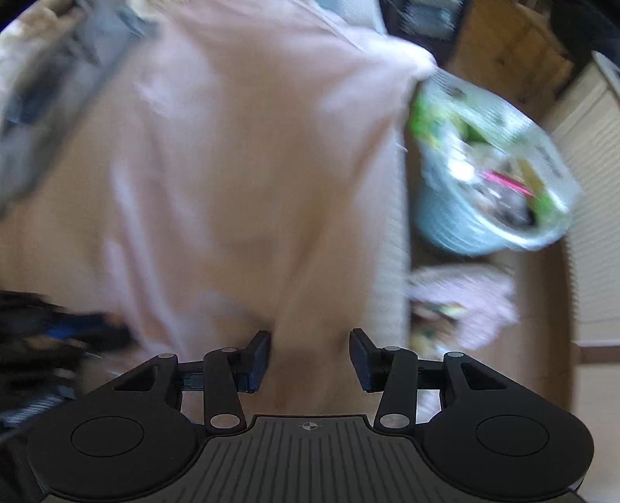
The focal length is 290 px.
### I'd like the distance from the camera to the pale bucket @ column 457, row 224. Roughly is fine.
Around 35 centimetres.

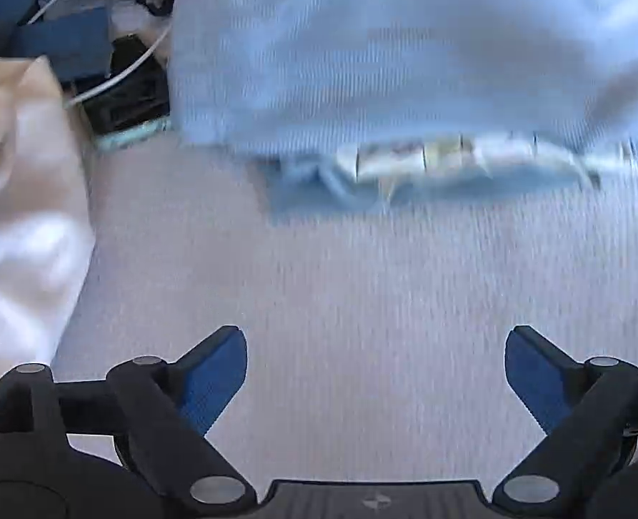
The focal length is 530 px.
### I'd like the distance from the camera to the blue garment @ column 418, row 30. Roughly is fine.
Around 28 centimetres.

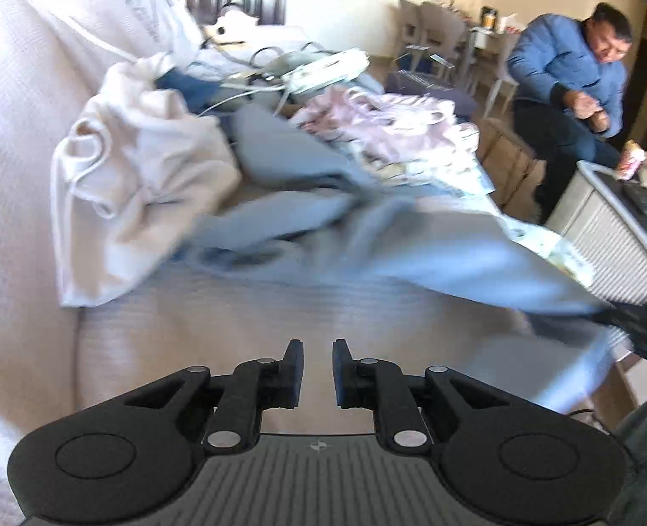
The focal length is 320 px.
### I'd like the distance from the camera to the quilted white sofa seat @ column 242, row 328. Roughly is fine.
Around 27 centimetres.

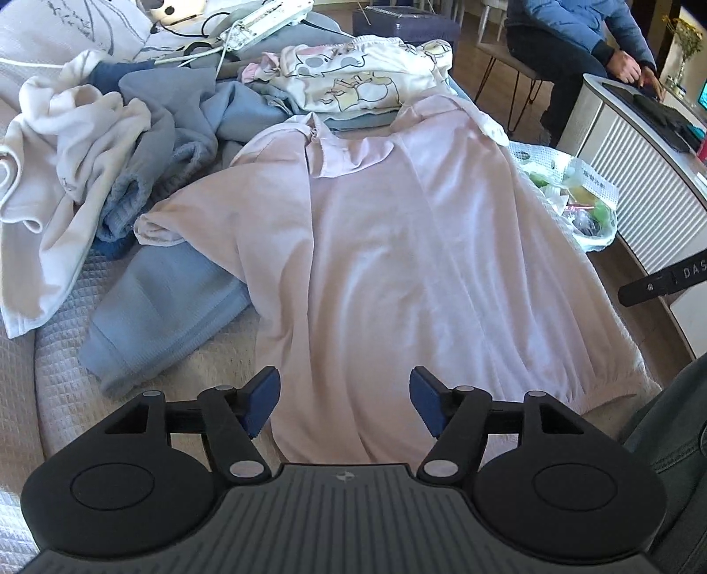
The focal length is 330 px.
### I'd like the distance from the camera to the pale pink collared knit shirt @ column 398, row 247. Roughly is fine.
Around 28 centimetres.

